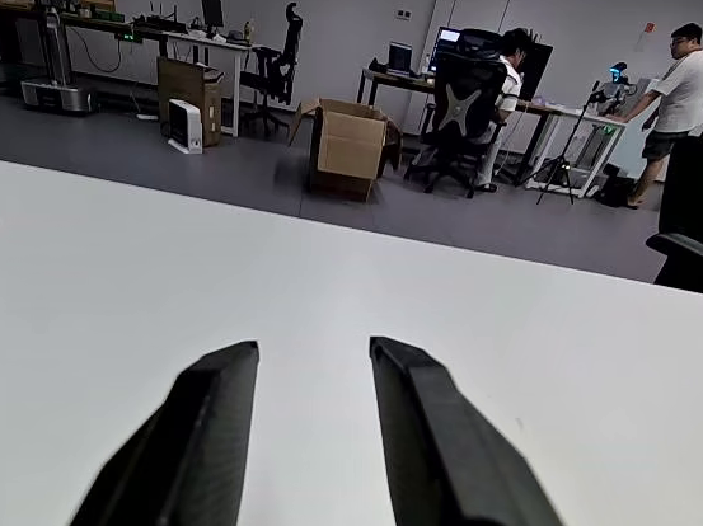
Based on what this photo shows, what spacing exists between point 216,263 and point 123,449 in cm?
24.0

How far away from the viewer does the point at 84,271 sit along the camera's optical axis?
0.243 meters

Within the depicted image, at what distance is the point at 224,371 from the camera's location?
71mm

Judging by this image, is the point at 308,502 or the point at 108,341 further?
the point at 108,341

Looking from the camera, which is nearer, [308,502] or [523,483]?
[523,483]

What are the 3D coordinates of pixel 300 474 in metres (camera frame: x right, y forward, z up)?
(-0.021, 0.153, -0.089)

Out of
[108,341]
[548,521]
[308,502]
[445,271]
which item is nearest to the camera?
[548,521]

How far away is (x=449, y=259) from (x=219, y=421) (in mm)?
339

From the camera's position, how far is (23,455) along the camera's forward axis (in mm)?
135

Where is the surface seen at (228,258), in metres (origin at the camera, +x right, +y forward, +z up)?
(-0.096, 0.296, 0.003)

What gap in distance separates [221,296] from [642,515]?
257 millimetres

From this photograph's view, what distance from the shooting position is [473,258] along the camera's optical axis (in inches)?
15.59

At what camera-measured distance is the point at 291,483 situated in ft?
0.494

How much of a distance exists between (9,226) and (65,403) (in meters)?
0.182

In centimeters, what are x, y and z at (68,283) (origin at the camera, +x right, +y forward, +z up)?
(-17.5, 22.9, -1.3)

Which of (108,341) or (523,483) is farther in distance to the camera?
(108,341)

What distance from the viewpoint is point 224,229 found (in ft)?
1.099

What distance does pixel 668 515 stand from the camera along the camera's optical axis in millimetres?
183

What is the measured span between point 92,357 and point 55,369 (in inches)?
0.62

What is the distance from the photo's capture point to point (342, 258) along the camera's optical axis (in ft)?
1.104

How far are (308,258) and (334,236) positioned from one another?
0.169ft

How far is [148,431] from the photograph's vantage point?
0.058m

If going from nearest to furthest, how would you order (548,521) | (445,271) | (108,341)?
(548,521) < (108,341) < (445,271)
